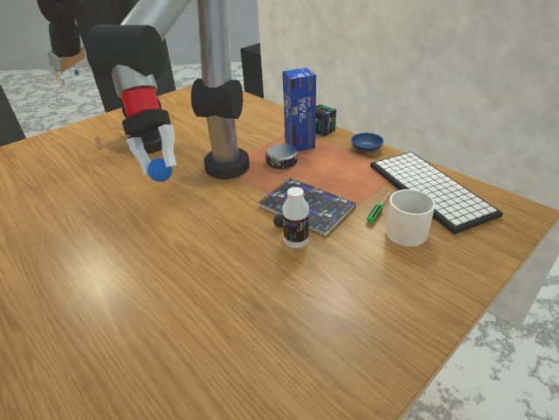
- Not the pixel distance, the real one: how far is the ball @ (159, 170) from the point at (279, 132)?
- Roughly 23.3 inches
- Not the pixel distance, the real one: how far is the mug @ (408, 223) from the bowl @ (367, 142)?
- Roughly 17.0 inches
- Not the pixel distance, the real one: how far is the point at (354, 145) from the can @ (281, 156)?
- Roughly 8.2 inches
